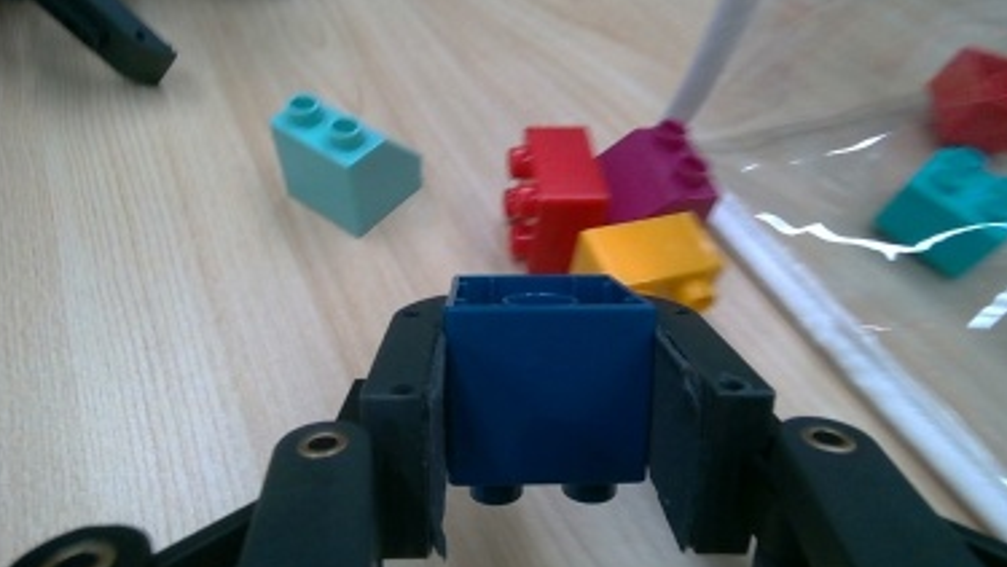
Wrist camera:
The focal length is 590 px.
[request] The red brick at column 557, row 192 or the dark blue plastic brick at column 549, row 382, farther from camera?
[reply] red brick
[request] How wide must the gripper open to fit around the light teal brick at column 339, row 162 (cm)? Round it.
[reply] 4
[request] Which lies at the greater depth: the orange brick at column 651, row 259 or the magenta brick at column 656, row 173?
[reply] magenta brick
